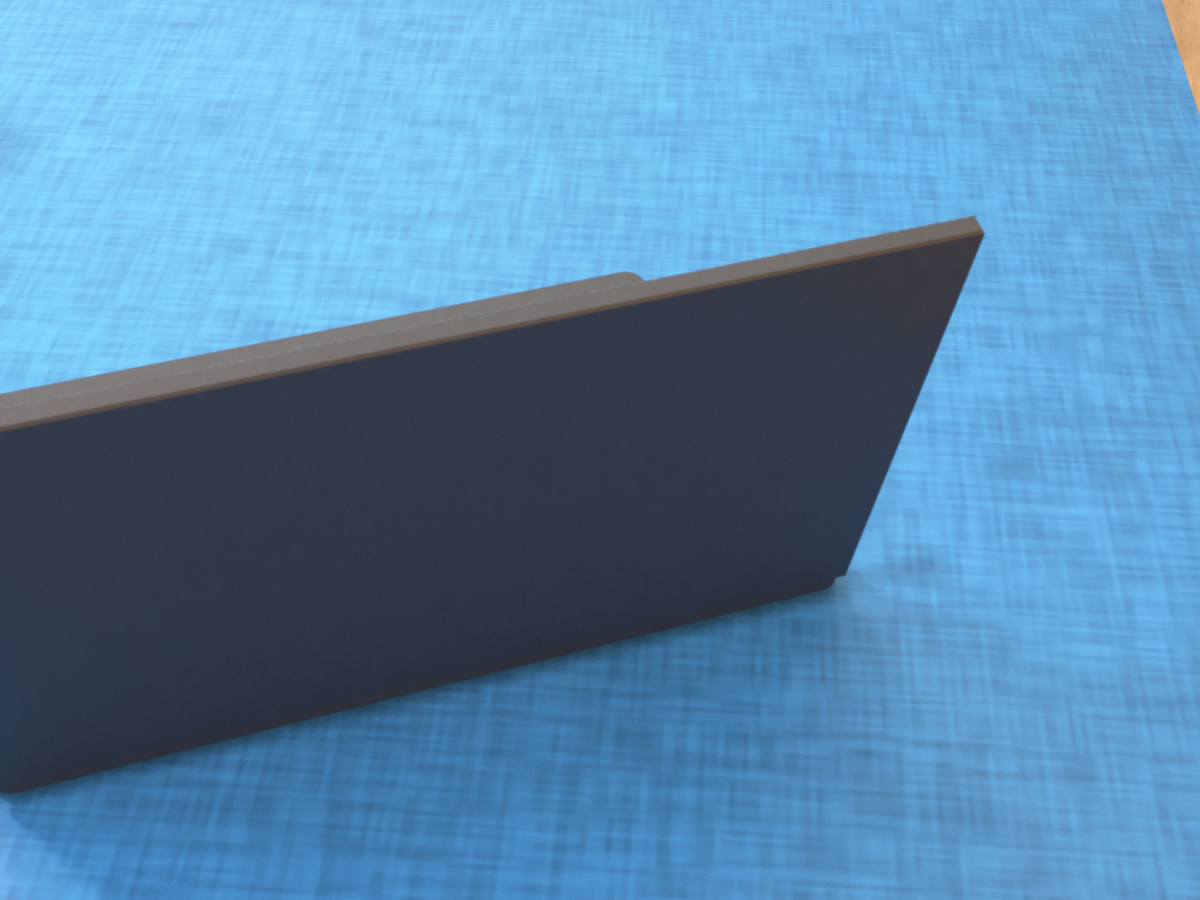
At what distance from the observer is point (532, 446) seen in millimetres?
658

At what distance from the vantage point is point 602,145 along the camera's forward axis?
1.09 m

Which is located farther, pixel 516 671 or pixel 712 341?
pixel 516 671

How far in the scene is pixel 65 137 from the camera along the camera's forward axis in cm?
109.1

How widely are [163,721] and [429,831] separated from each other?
103 millimetres

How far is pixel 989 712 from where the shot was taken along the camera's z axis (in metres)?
0.77

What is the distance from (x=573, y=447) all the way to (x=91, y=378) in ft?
1.06

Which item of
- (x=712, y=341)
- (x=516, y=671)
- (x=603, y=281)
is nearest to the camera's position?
(x=712, y=341)

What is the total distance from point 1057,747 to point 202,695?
1.037ft

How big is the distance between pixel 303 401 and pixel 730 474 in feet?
0.60

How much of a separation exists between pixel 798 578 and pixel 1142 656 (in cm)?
13.8

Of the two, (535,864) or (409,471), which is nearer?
(409,471)

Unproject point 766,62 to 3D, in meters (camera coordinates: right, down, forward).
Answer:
(0.097, -0.225, 1.171)

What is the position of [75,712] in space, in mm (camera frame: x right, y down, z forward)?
(-181, 91, 696)

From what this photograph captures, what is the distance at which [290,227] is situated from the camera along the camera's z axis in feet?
3.36

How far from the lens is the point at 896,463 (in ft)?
2.90

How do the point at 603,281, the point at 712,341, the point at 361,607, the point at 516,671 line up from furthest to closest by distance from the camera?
the point at 603,281 → the point at 516,671 → the point at 361,607 → the point at 712,341

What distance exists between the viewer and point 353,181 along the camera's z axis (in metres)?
1.06

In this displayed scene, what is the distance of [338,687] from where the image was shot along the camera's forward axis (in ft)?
2.45

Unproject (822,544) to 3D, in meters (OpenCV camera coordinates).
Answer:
(0.087, 0.037, 0.786)

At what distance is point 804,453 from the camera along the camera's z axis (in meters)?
0.72

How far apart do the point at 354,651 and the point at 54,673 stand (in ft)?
0.36
